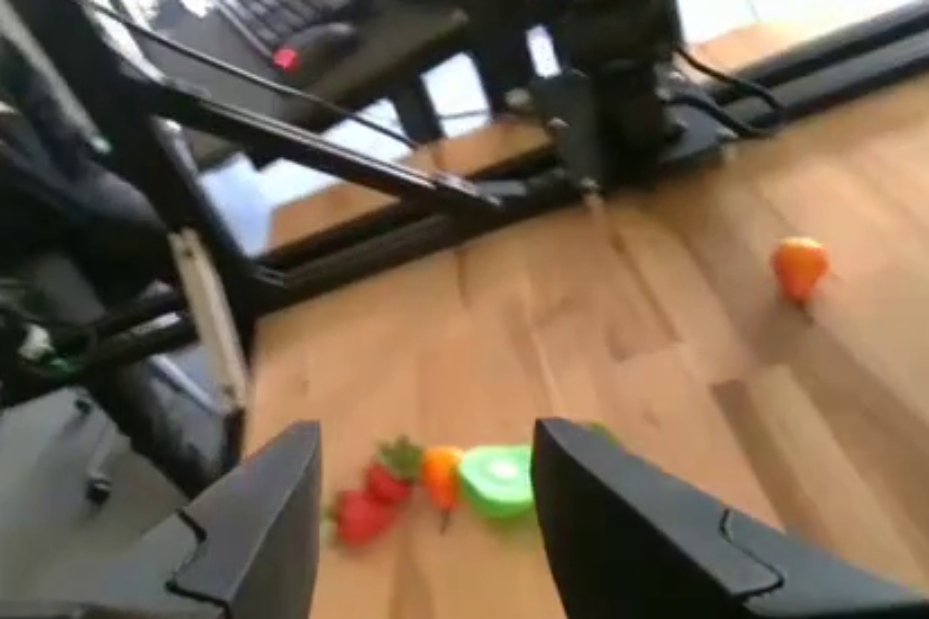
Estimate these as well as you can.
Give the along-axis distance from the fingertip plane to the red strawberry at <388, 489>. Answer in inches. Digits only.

11.0

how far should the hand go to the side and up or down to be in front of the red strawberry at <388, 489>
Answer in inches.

0.0 left; 7.7 down

